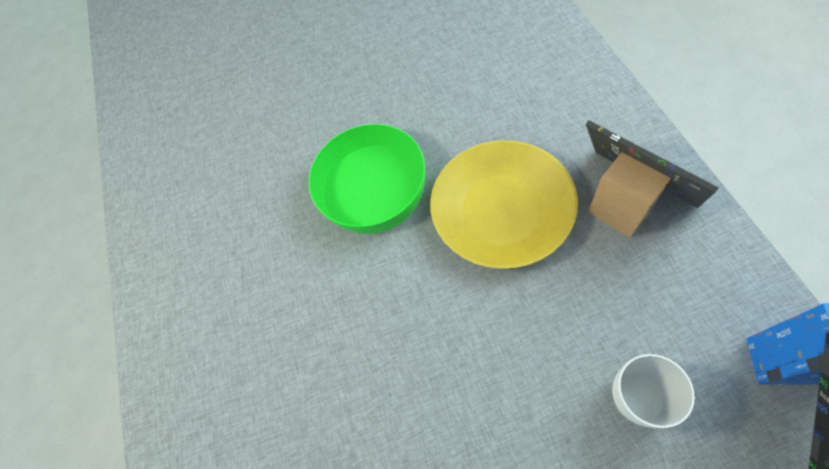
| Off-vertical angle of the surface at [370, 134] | 10° |
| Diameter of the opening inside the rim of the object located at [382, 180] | 14.2 cm |
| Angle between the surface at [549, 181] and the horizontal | 35° |
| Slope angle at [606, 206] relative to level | 90° |
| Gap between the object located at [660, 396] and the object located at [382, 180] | 27.6 cm |
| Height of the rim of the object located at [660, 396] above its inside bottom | 5.5 cm |
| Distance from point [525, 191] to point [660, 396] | 25.9 cm |
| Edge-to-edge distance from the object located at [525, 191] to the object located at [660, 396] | 13.1 cm |
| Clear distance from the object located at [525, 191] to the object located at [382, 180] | 1.2 cm |
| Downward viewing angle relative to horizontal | 64° |
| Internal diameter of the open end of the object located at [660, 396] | 5.8 cm |
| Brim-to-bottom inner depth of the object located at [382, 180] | 3.6 cm |
